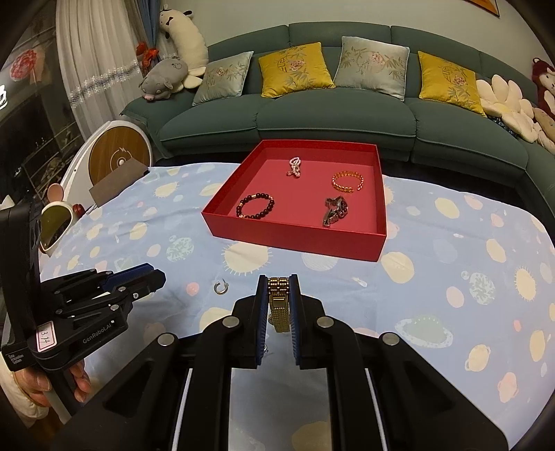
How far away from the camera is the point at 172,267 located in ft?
0.938

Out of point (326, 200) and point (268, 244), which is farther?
point (326, 200)

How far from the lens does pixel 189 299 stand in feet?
0.800

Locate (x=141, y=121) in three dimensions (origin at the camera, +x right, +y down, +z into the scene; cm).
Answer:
(-89.5, -67.5, 106.7)

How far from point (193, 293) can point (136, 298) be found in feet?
0.373

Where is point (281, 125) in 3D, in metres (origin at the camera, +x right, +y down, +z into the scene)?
(0.017, -0.433, 0.855)

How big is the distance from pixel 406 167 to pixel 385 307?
37.08 inches

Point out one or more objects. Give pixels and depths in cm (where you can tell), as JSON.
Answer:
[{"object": "gold watch", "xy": [279, 305], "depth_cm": 12.8}, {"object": "small silver hoop earring", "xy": [219, 287]}, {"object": "brown card", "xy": [118, 180], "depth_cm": 52.9}]

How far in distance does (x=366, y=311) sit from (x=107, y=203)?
0.658m

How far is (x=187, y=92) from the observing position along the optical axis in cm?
124.3

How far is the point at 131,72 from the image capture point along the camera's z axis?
1.042 meters

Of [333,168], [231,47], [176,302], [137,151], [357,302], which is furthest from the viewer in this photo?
[231,47]

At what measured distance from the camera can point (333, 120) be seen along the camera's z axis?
77.0cm

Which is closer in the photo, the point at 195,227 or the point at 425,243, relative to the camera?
the point at 425,243

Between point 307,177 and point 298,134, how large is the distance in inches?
21.42

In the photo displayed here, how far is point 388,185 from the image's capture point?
34.2 centimetres

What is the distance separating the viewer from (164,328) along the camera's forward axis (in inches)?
8.49

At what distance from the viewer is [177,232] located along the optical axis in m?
0.339
